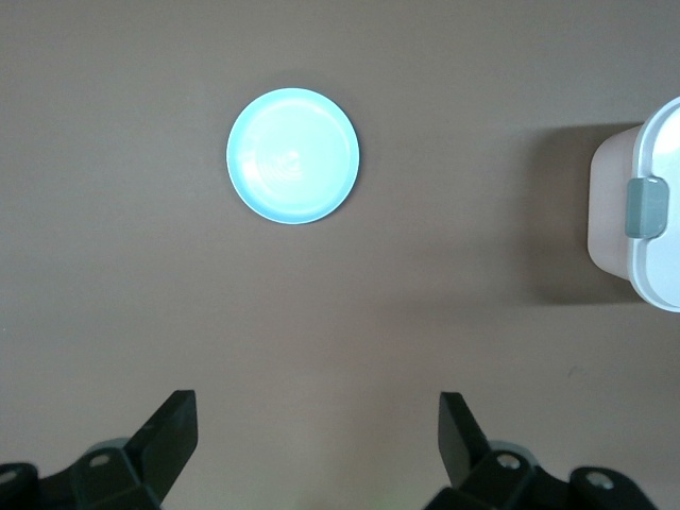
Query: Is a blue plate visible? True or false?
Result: true
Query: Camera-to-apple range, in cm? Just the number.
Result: no apple visible
